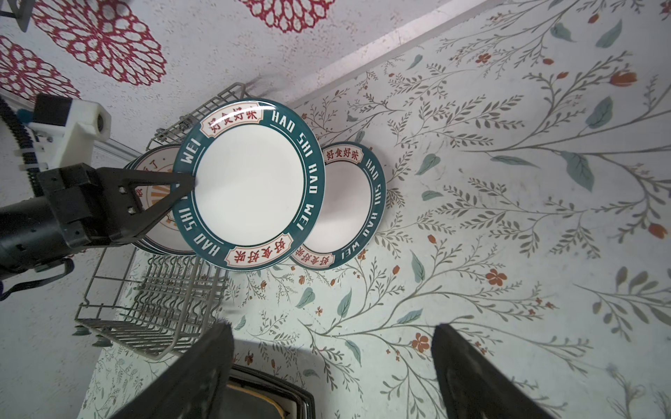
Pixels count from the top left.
wrist cam up-down from the tool axis to the lettered-rim plate seen at <264, 112>:
2.1 inches up
the small round plate seen at <164, 239> forward separation from fingertips along the gripper's pointing direction:
9.7 inches
end effector to the lettered-rim plate seen at <264, 112> axial:
8.8 inches
L/R offset from the jaws to the small round plate seen at <164, 239>:
10.3 inches left
L/R of the lettered-rim plate seen at <264, 112> w.r.t. gripper:
left
